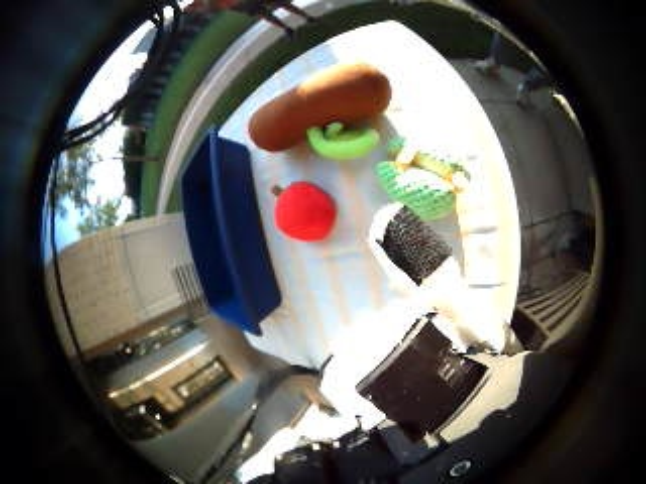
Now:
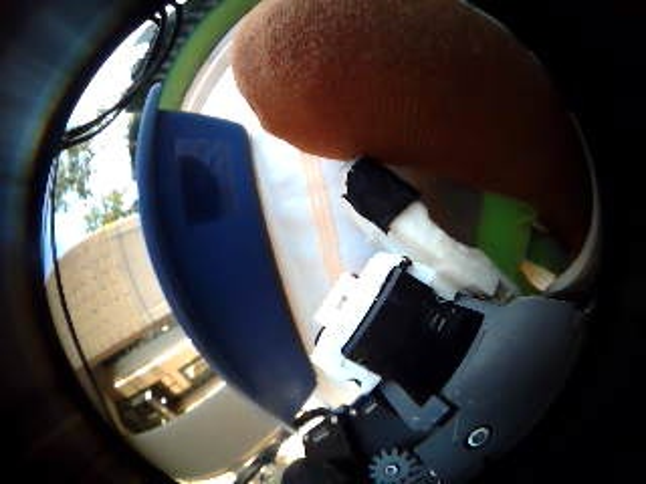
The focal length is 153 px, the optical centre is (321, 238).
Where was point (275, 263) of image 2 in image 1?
[258, 205]
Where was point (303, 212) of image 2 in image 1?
[270, 177]
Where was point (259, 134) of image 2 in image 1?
[254, 149]
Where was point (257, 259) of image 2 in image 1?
[250, 198]
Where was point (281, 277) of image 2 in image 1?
[261, 212]
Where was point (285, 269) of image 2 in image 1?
[263, 206]
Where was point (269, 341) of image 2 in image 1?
[251, 238]
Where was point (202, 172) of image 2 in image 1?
[233, 161]
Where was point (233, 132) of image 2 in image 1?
[243, 148]
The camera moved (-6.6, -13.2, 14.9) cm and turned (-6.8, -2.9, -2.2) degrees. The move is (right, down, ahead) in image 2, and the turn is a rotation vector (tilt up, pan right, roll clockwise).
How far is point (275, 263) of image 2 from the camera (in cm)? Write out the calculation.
Same point in image 1: (258, 205)
Lens distortion: small
Without the rotation = (258, 205) rotated by (6.8, 2.9, 2.2) degrees = (267, 184)
Parallax in y = 184 - 263 = -79 px
Pixels from centre = 184 - 238 = -54 px
Depth = (focal length × move down - pixels from centre × move ahead) / parallax = (153 × (-13.2) - (-54) × 14.9) / (-79) = (-2019.6 - (-804.6)) / (-79) = -1215 / (-79) = 15.4 cm
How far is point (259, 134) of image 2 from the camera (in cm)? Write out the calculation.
Same point in image 1: (254, 149)
Lens distortion: too large to triangulate
Depth ≈ 11.7 cm
